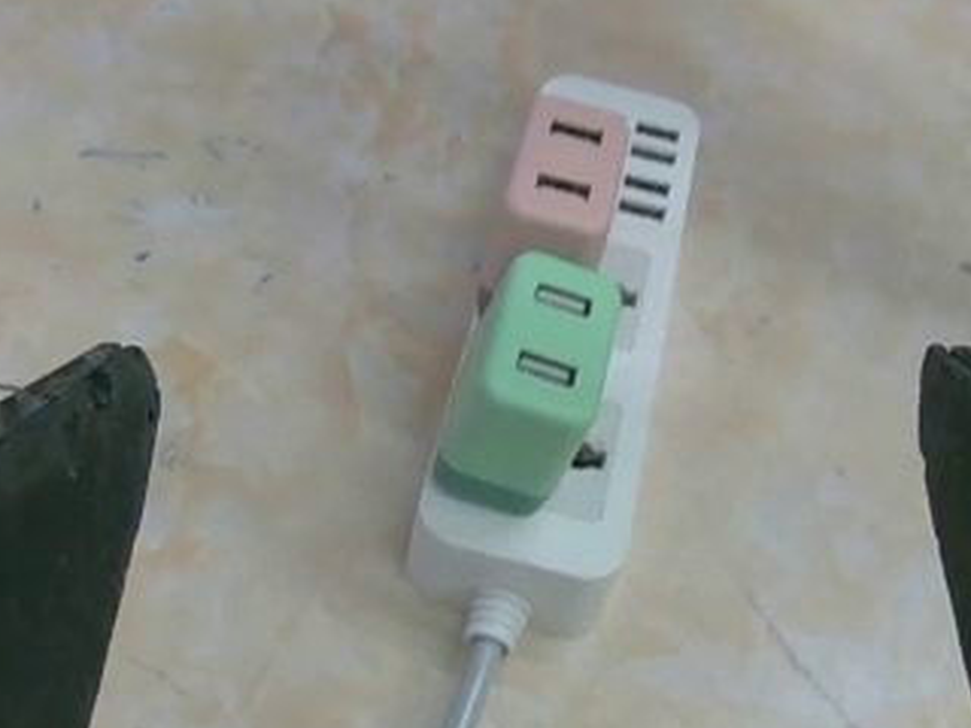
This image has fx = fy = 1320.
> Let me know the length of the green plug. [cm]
roughly 5.7 cm
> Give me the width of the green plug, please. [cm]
roughly 2.9 cm
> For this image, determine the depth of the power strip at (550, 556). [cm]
roughly 29.6 cm
